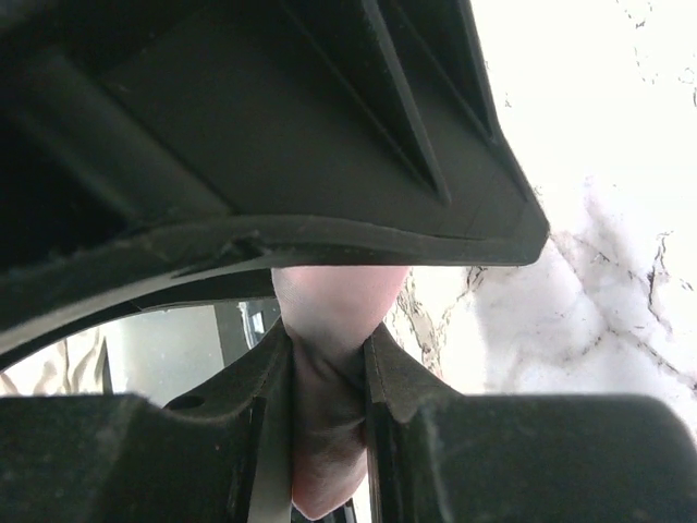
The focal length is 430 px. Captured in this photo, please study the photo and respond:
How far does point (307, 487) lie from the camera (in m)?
0.117

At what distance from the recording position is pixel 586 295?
16.1cm

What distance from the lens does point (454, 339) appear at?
0.206 m

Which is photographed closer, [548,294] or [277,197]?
[277,197]

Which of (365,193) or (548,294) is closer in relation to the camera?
(365,193)

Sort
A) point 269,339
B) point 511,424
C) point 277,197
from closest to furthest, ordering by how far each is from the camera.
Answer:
1. point 511,424
2. point 277,197
3. point 269,339

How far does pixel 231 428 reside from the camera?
5.7 cm

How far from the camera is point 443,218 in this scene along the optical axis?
0.075 m

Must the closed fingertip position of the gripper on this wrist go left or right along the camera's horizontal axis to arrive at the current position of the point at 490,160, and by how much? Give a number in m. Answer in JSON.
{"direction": "right", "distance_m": 0.034}

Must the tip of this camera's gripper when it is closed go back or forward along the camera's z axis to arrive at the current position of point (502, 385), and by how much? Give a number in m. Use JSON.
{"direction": "forward", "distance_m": 0.040}

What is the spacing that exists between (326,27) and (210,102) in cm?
2.1

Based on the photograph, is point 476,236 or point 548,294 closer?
point 476,236

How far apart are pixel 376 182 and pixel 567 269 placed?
0.128m

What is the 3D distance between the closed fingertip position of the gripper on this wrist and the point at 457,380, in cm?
9.0

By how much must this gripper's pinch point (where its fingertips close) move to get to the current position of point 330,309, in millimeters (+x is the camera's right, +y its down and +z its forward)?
(1, -8, -42)

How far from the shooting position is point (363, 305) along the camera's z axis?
108 mm

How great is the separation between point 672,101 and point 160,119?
0.158m

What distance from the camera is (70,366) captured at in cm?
93.4

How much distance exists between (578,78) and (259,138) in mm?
149

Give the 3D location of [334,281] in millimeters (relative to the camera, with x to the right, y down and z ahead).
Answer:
(-4, 4, 106)

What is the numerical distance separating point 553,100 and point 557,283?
71 millimetres

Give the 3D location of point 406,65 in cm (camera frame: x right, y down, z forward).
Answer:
(1.0, -3.5, 7.5)

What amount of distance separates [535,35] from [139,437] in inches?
7.49

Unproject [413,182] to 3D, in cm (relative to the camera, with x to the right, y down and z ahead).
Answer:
(1.0, -1.4, 7.2)

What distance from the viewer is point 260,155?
0.184ft

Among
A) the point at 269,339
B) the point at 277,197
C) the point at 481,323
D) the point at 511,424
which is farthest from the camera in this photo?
the point at 481,323

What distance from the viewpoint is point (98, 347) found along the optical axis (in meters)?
0.879
